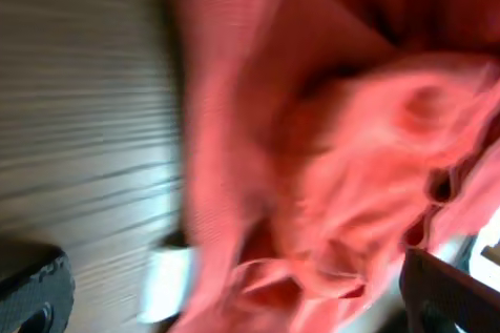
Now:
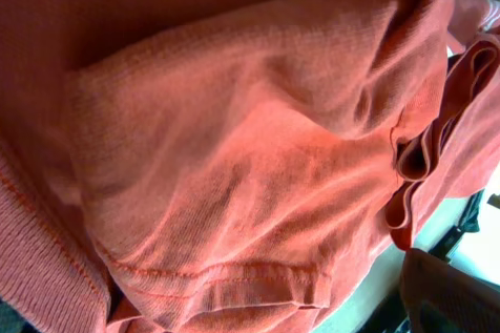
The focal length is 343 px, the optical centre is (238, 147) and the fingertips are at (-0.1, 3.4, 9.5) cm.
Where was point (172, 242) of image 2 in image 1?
[320, 201]
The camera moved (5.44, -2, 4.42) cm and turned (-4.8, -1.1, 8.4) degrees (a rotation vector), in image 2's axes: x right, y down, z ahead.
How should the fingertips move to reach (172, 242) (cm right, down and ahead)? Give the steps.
Match in image 1: (320, 201)
Lens distortion: small
With the camera's turn undone = (320, 201) rotated by (4.8, 1.1, -8.4) degrees = (331, 159)
Shift in x = 331 − 172 = 159 px
Pixels from centre = 331 − 238 = 93 px
Depth = (focal length × move right − pixels from centre × move ahead) / shift = (343 × 5.44 − 93 × 4.42) / 159 = (1865.92 − 411.06) / 159 = 1454.86 / 159 = 9.2 cm
Right of the camera = (x − centre x) × depth / focal length = (172 − 238) × 9.2 / 343 = -1.8 cm
Down from the camera = (y − centre y) × depth / focal length = (242 − 147) × 9.2 / 343 = 2.5 cm
Offset = (right, down, depth) − fingertips = (-1.8, 2.5, 9.2) − (-0.1, 3.4, 9.5) = (-1.7, -0.9, -0.3) cm
Between the fingers? yes
